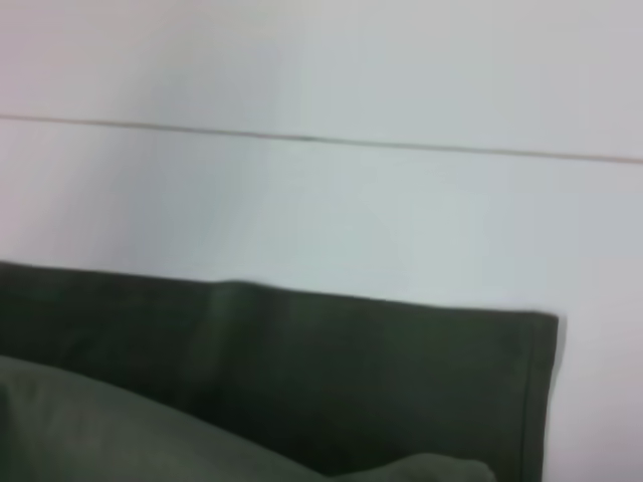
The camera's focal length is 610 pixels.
Question: Where along the depth axis is pixel 118,155, counting from the camera, in millimeters?
Answer: 406 mm.

Question: What's the distance to pixel 513,298 from the camera position, in millimeters?
Answer: 312 mm.

Question: What distance is pixel 538,163 from the camera at, in millimeters?
Answer: 346 mm.

Question: What is the true 3D distance from pixel 538,163 to pixel 118,155, in millimeters?
Answer: 265 mm.

Question: Not the pixel distance, the real one: how far is pixel 513,298 from pixel 427,368, in millimeters?
Answer: 57 mm.

Question: Which is the more distant of pixel 427,368 and pixel 372,111?
Answer: Pixel 372,111.

Question: In this picture, how far from the camera is pixel 440,109, in millimeters?
Answer: 375 mm.

